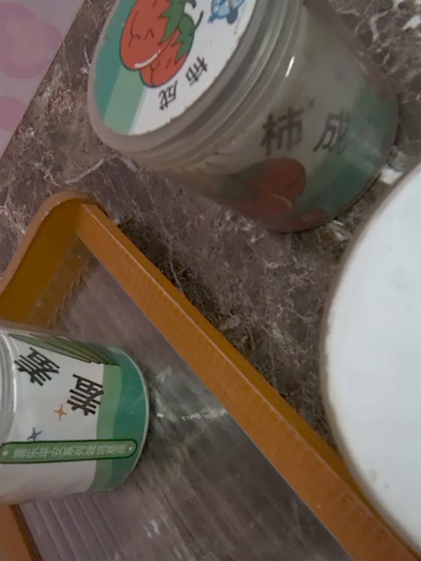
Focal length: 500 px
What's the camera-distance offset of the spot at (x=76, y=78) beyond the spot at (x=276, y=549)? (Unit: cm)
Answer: 21.2 centimeters
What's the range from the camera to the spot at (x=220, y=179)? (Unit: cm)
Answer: 19.4 centimeters
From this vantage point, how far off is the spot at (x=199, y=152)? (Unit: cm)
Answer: 17.9 centimeters
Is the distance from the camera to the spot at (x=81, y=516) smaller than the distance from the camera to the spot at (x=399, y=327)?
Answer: No
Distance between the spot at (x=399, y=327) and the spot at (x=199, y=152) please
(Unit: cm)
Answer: 11.2 centimeters
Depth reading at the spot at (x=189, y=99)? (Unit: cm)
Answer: 16.7 centimeters
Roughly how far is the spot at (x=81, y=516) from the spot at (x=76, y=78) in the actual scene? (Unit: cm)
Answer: 31.8 centimeters
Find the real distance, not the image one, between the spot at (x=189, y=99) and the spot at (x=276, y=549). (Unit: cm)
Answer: 17.4 centimeters
